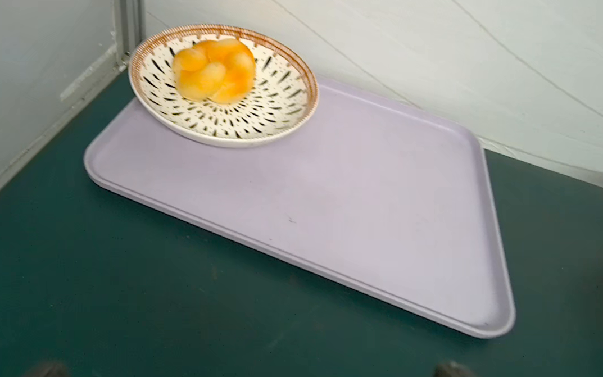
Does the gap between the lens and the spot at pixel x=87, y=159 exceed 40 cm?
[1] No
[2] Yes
[1] No
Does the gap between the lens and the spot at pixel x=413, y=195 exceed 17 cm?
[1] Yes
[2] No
[1] Yes
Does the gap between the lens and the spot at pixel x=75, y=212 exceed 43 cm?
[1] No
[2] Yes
[1] No
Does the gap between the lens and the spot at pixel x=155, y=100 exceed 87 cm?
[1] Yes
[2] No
[2] No
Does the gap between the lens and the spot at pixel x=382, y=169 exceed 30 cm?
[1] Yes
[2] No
[1] Yes
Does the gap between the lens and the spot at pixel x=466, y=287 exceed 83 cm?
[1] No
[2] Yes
[1] No
